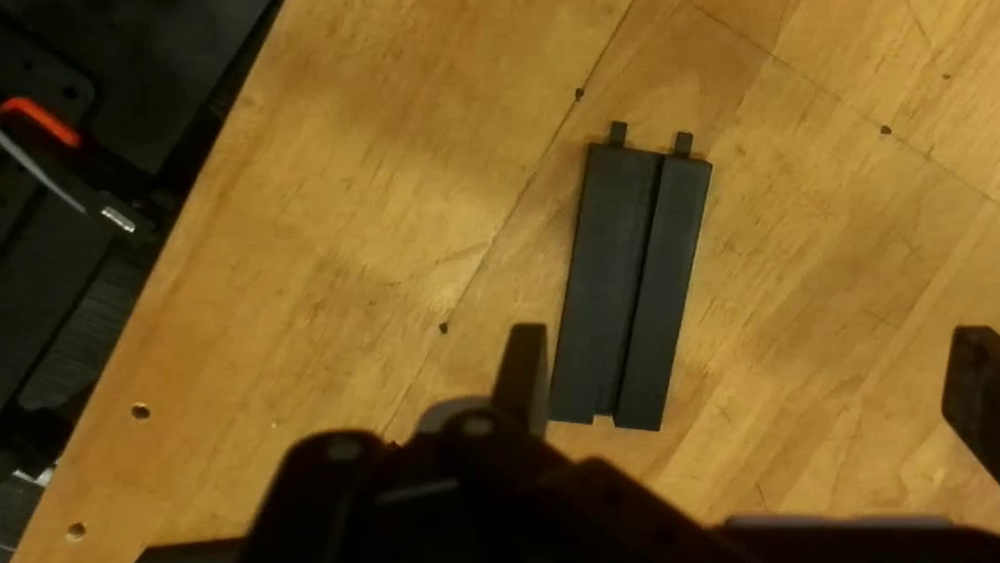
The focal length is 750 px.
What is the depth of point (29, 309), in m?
0.453
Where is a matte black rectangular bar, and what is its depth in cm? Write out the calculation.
Pixel: (621, 174)
Endpoints: (574, 421), (627, 149)
Size in the image = √((627 − 574)² + (421 − 149)²) = 277 px
True size ≈ 15.5 cm
Depth = focal length × true size / size in the image = 750 × 15.5 / 277 = 42.0 cm
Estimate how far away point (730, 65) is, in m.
0.392
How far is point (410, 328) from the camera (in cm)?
40.5
